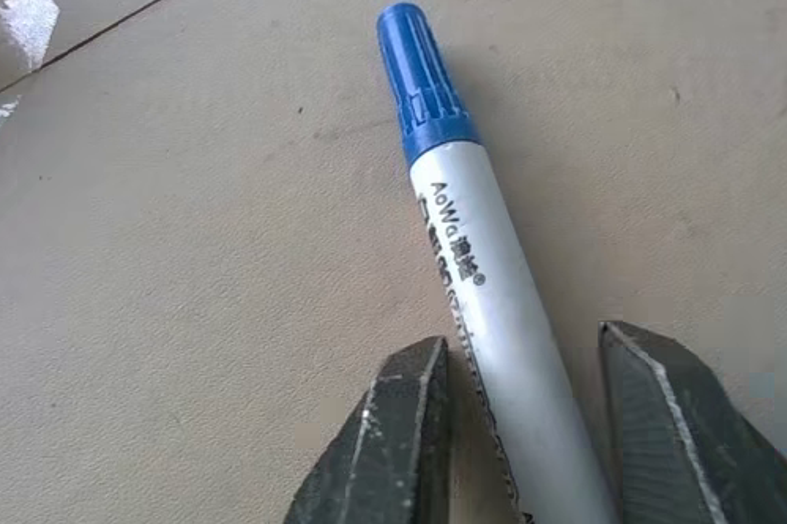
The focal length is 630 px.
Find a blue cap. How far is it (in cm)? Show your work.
Location: (434, 117)
Edge pixels: (394, 4), (441, 143)
Size in the image = √((441 − 394)² + (143 − 4)²) = 147 px
Real size ≈ 2.9 cm
Depth = focal length × real size ÷ size in the image = 630 × 2.9 ÷ 147 = 12.4 cm
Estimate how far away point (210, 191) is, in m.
0.115
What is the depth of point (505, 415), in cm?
10.4
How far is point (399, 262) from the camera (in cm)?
10.7
